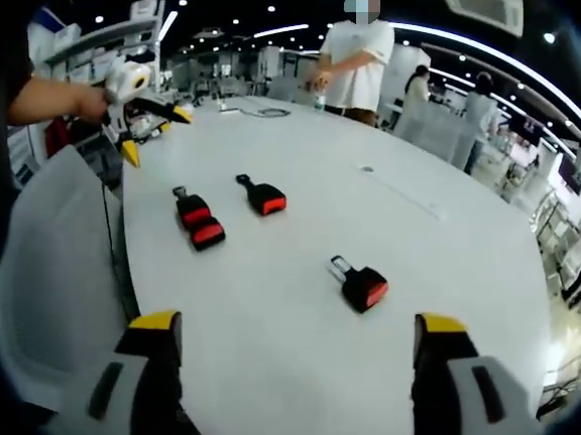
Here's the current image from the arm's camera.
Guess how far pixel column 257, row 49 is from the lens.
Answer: approx. 430.9 centimeters
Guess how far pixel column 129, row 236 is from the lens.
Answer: approx. 29.7 centimeters
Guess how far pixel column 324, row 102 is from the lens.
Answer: approx. 112.4 centimeters
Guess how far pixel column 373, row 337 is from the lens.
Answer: approx. 21.1 centimeters
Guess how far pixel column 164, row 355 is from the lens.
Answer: approx. 6.6 centimeters
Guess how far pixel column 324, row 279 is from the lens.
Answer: approx. 27.7 centimeters
